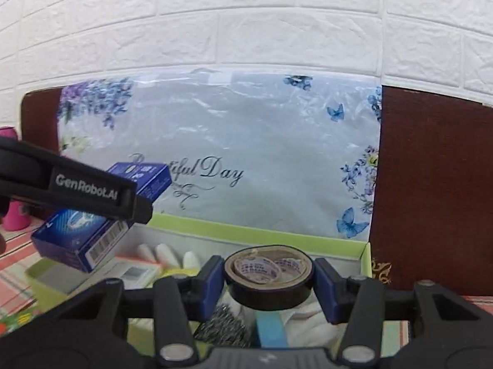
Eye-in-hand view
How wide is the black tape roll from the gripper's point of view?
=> Approximately 0.036 metres.
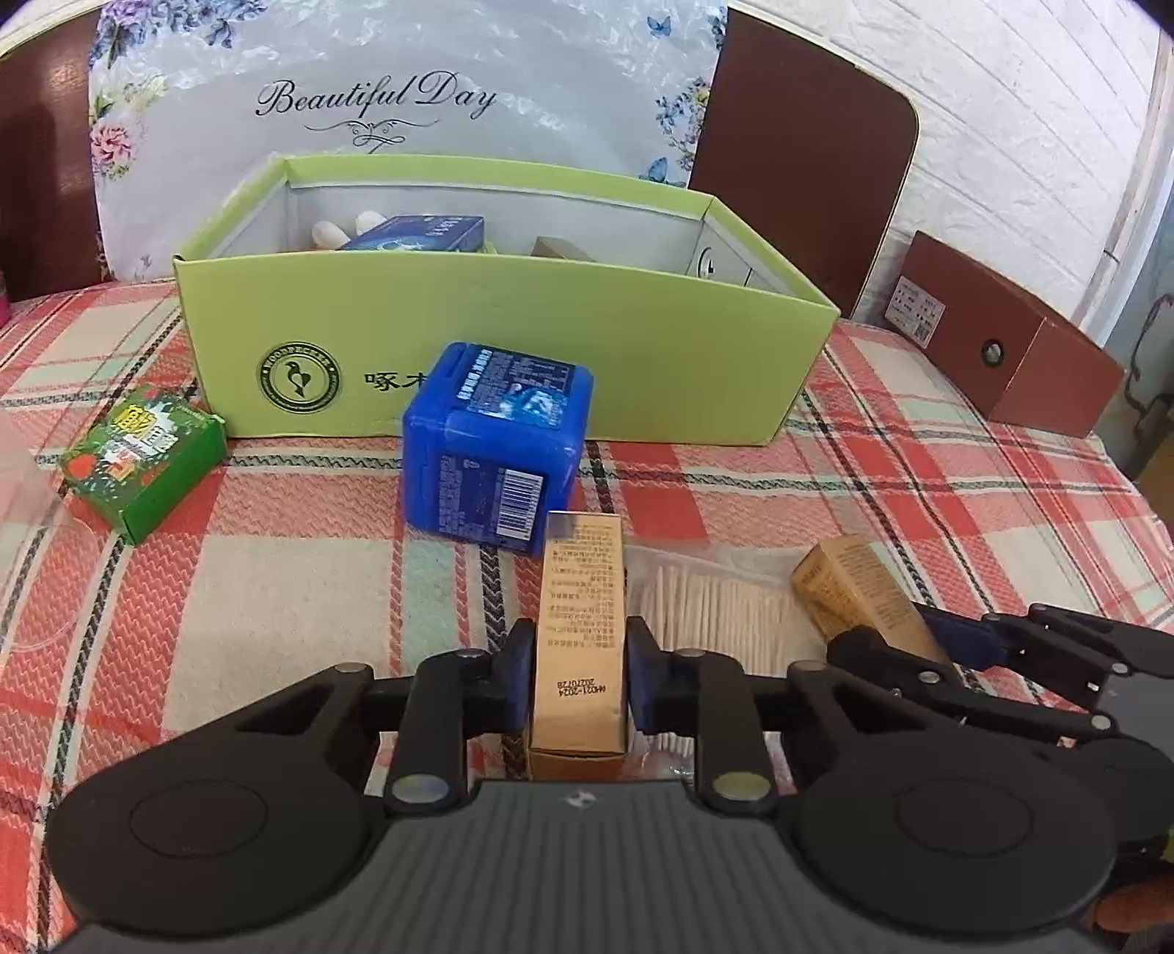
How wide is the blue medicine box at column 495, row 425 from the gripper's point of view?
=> Approximately 0.056 metres.
